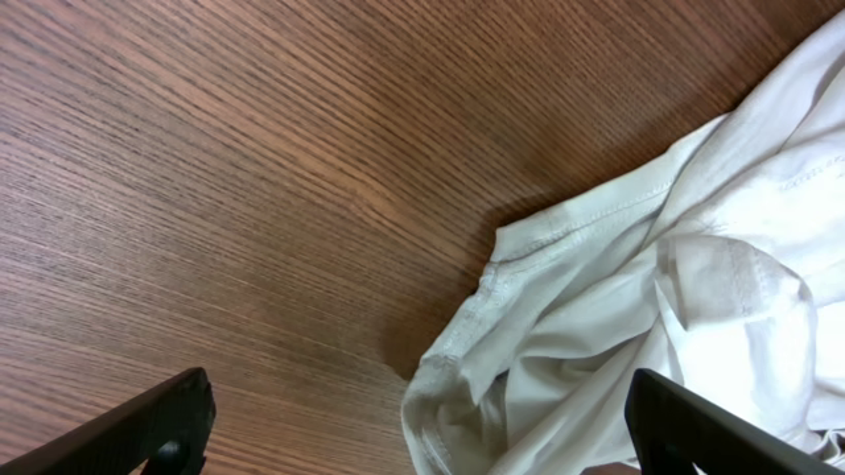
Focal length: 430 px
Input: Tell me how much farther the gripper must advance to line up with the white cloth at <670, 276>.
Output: Something like 70 mm.
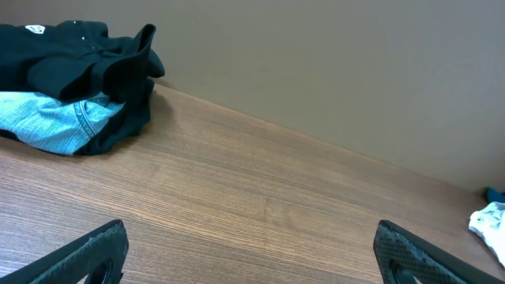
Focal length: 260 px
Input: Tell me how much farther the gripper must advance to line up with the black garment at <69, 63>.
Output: Something like 269 mm.
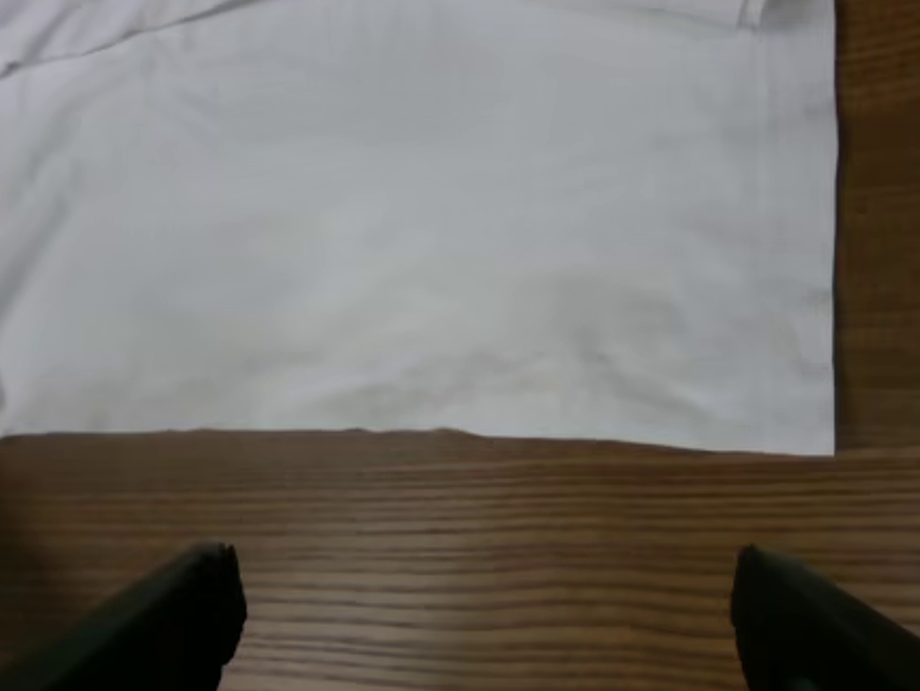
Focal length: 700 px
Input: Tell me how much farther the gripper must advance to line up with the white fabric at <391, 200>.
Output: Something like 214 mm.
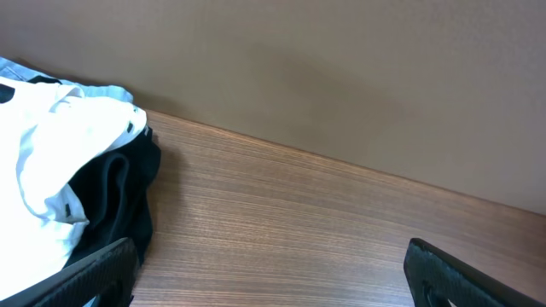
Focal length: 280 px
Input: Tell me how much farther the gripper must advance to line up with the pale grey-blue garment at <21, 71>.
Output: Something like 287 mm.
